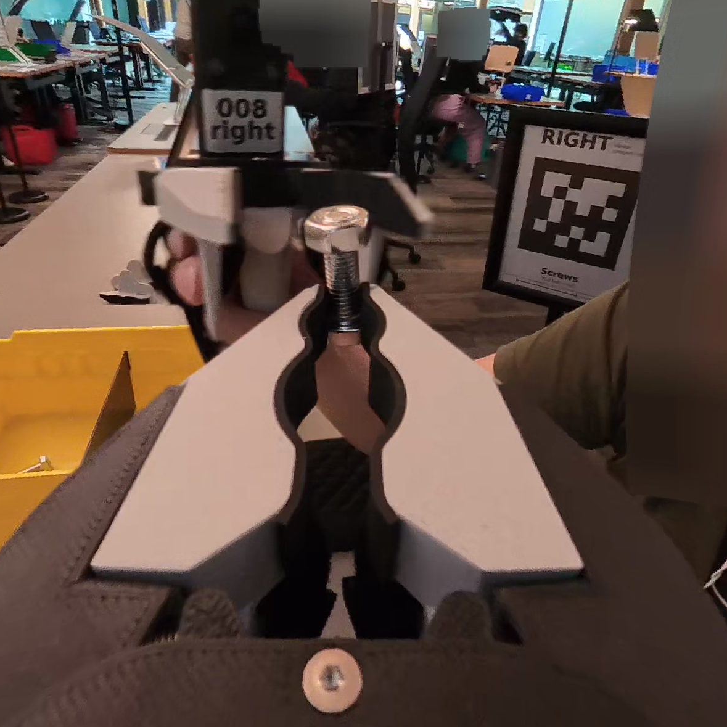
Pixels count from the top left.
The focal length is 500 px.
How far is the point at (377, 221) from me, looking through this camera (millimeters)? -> 155 mm
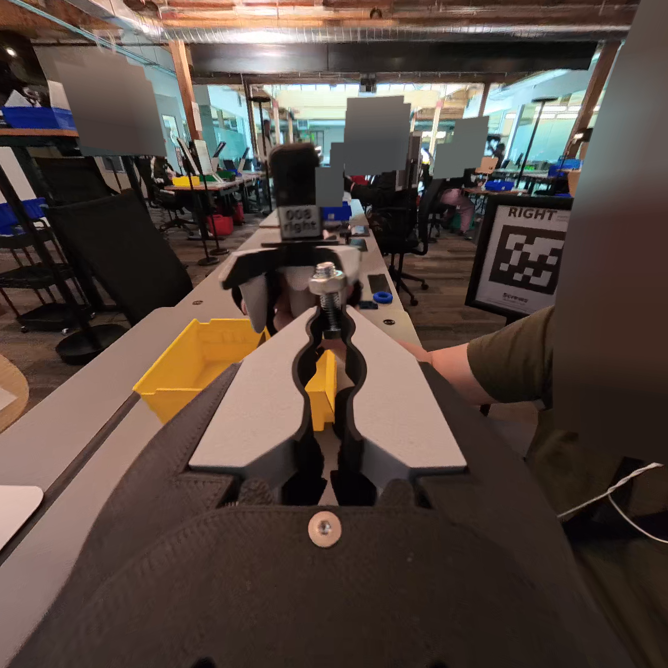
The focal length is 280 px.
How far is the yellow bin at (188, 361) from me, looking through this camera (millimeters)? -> 544 mm
